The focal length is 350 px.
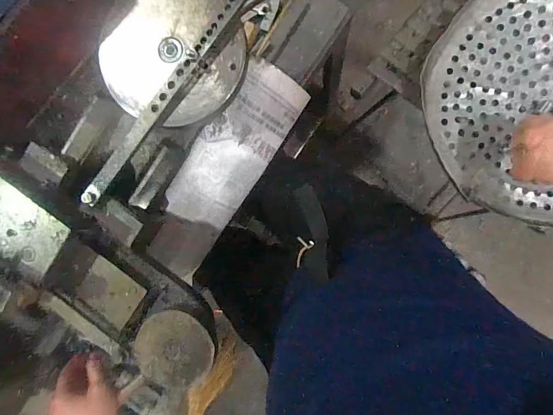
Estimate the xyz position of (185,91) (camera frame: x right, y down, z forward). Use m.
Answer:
(-0.116, -0.147, 0.441)

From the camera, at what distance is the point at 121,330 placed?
0.45m

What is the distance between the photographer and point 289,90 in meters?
0.56

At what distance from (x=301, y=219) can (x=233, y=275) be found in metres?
0.20

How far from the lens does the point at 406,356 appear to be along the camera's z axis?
1.398 ft

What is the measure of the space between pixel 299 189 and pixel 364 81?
0.21 m

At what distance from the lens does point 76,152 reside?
1.599 ft

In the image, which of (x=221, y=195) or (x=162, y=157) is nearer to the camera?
(x=162, y=157)

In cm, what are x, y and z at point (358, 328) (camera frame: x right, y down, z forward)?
(10.9, 16.0, 46.2)

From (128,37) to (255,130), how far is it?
0.21 metres

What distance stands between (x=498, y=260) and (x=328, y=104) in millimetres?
986

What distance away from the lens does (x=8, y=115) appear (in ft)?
1.79

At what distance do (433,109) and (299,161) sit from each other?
0.23 m

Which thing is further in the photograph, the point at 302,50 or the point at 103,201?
the point at 302,50

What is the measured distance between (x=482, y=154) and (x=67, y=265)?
62.1cm

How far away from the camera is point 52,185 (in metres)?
0.46

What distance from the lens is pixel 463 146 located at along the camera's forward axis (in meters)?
0.55

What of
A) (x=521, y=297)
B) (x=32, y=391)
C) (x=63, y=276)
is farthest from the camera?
(x=521, y=297)

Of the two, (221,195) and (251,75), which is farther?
(221,195)

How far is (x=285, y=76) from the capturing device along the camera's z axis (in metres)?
0.55

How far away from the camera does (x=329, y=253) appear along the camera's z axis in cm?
52.2

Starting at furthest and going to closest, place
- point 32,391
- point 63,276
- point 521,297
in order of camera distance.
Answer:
point 521,297 → point 32,391 → point 63,276

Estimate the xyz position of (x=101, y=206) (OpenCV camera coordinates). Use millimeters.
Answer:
(-231, -2, 460)
